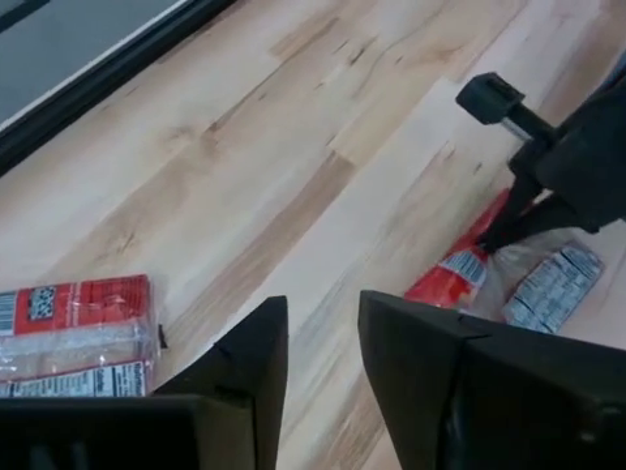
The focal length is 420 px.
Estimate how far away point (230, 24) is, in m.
0.432
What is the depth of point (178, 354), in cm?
28.6
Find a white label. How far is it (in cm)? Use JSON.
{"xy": [553, 289], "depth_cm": 31.8}
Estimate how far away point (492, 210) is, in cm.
34.9
